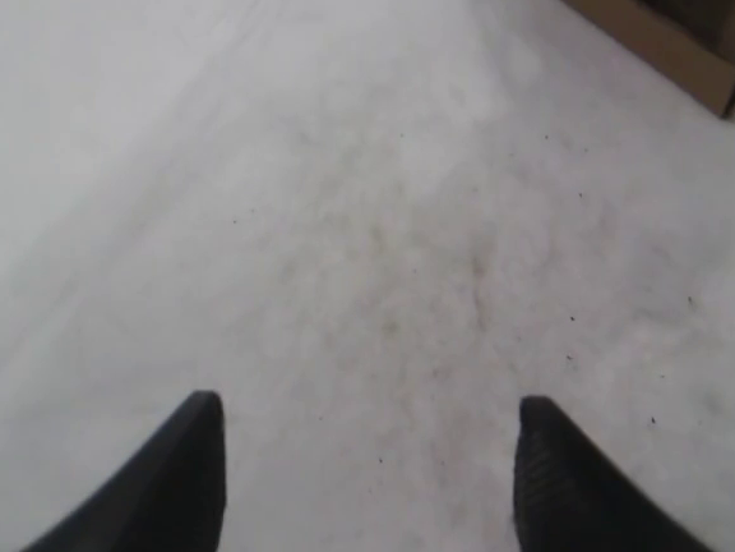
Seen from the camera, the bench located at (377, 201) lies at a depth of thirty-one centimetres.
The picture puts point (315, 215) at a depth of thirty-two centimetres.
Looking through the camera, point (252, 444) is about thirty centimetres away.
